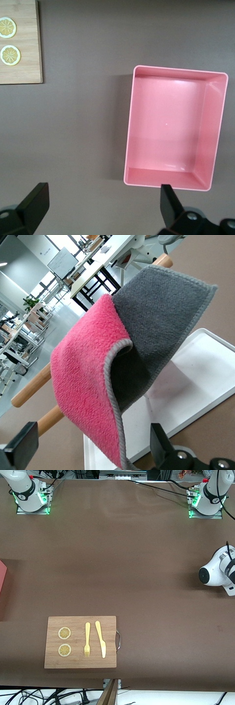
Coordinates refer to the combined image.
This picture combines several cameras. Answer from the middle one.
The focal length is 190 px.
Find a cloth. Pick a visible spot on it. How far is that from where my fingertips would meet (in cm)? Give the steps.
Where the fingertips would meet: at (94, 426), depth ≈ 16.4 cm
Cloth: at (95, 363), depth ≈ 14.2 cm
Ahead = object depth - fingertip depth = 14.2 - 16.4 = -2.2 cm
Right of the fingertips ≈ 0.2 cm
Down from the fingertips ≈ -5.6 cm
Distance = √(ahead² + right² + down²) = √((-2.2)² + 0.2² + (-5.6)²) = 6.0 cm
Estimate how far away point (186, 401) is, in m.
0.211
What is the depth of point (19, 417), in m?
0.590
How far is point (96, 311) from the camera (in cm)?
17.4
